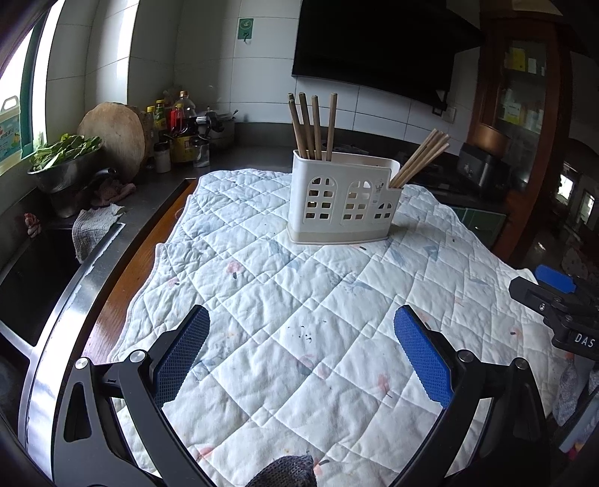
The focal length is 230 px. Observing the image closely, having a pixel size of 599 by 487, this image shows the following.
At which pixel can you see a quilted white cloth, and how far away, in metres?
[300,318], 0.262 metres

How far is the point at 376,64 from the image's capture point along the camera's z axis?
2.799ft

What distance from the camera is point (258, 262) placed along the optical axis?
33.6cm

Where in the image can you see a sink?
(34, 281)

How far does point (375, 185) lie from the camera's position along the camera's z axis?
1.140ft

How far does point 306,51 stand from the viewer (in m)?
0.807

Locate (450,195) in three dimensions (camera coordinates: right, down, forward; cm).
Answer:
(64.8, -20.4, 84.2)

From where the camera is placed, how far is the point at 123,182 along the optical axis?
57.6 cm

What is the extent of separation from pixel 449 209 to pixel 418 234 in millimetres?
245

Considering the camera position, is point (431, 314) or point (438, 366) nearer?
point (438, 366)

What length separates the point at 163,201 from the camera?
20.35 inches

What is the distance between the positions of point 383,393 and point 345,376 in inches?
1.78

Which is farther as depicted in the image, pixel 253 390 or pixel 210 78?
pixel 210 78

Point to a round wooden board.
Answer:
[112,139]

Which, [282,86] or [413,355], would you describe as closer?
[413,355]

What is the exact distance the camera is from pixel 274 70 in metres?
0.908

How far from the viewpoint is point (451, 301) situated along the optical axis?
299 millimetres

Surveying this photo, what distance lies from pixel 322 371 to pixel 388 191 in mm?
293

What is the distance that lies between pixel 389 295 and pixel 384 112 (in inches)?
45.61

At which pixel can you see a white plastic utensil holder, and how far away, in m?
(342, 199), 0.350 m

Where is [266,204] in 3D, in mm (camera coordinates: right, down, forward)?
(-77, -82, 494)
